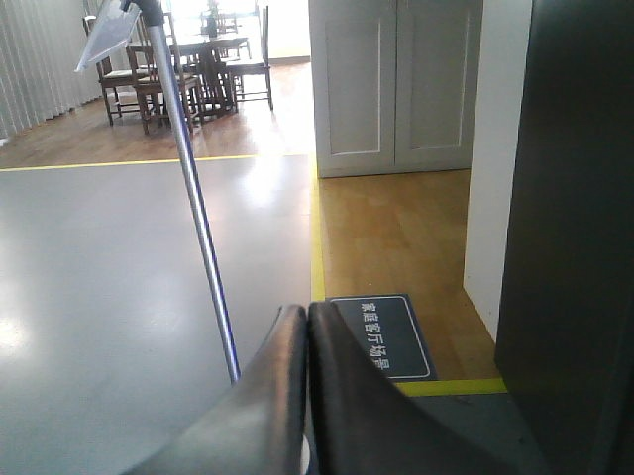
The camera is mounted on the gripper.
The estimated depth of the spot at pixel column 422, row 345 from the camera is 1.55 meters.
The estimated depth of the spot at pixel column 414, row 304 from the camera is 1.75 meters.
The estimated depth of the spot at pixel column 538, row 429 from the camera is 1.14 meters.
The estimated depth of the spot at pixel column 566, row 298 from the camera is 0.96 meters.
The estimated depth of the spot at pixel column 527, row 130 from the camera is 1.11 meters.
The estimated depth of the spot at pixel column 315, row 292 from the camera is 1.88 meters.
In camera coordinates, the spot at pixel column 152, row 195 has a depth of 3.03 meters.
